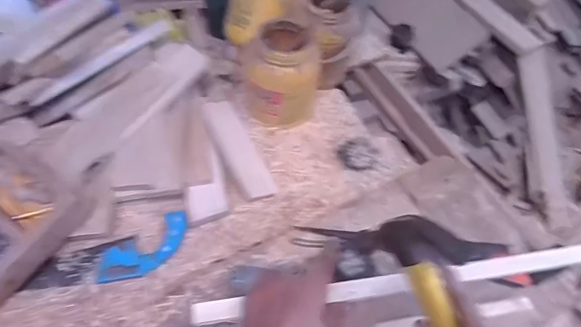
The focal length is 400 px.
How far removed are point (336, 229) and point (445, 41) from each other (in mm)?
955

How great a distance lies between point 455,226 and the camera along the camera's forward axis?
0.797 metres

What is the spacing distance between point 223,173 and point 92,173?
0.240 meters

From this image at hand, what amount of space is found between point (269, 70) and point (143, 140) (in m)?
0.272

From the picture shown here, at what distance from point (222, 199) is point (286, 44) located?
0.350m

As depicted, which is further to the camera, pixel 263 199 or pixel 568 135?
pixel 568 135

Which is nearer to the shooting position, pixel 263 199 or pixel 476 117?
pixel 263 199

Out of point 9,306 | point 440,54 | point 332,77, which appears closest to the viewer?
point 9,306

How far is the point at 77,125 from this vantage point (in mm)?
773

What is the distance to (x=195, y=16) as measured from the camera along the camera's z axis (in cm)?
103.1

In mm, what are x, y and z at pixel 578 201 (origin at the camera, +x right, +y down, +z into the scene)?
(1166, 154, 1622)

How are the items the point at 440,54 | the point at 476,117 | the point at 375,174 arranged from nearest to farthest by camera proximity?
1. the point at 375,174
2. the point at 440,54
3. the point at 476,117

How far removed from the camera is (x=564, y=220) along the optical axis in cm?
149.8

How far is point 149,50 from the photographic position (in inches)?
31.80

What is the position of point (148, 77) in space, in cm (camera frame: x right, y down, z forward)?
(-28.1, -16.9, 79.3)

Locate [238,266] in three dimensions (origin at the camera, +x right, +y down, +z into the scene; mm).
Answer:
(-94, 185, 720)

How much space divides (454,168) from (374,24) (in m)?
0.679

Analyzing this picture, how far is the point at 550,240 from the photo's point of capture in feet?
4.870

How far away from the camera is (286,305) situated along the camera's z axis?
1.323 feet

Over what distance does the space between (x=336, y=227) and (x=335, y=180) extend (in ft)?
0.452

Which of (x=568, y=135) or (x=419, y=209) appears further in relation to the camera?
(x=568, y=135)

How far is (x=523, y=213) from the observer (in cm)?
154.7

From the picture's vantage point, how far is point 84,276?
0.690 m
